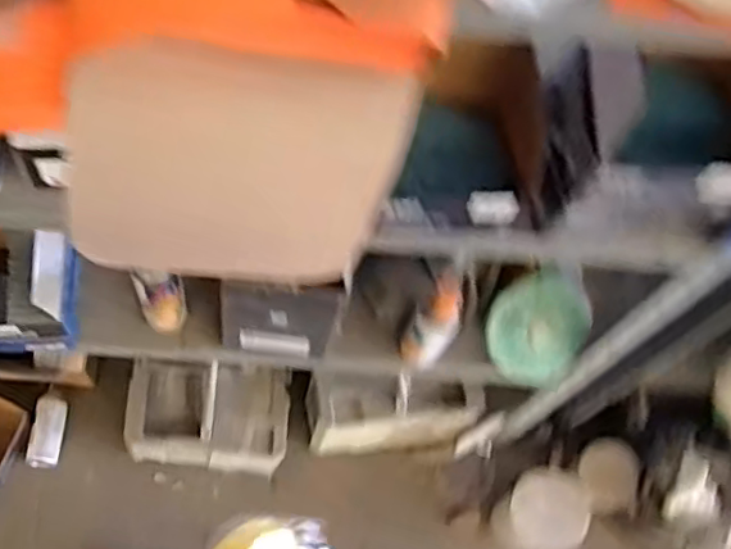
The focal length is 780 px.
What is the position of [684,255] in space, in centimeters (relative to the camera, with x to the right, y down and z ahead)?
(32.6, -0.7, 90.8)

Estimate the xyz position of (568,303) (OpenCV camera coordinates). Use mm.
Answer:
(274, 53, 1162)

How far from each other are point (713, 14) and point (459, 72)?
255 millimetres

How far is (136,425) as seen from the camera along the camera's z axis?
1297 millimetres

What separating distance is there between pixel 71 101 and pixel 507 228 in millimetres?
472

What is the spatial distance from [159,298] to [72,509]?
61.0 centimetres

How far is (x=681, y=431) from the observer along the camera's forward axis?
5.292ft

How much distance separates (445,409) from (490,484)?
211 millimetres

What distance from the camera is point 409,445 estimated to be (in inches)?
57.24

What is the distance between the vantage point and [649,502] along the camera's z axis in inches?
56.12

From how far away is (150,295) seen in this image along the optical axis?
1.070 metres

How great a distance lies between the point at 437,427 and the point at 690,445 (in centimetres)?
53.3

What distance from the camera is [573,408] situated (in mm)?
1442

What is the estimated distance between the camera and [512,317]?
1150 millimetres

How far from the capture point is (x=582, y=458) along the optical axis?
1431 mm

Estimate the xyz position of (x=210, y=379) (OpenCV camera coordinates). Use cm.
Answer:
(-26.8, 18.3, 131.1)

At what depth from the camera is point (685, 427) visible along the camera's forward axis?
161.2 cm
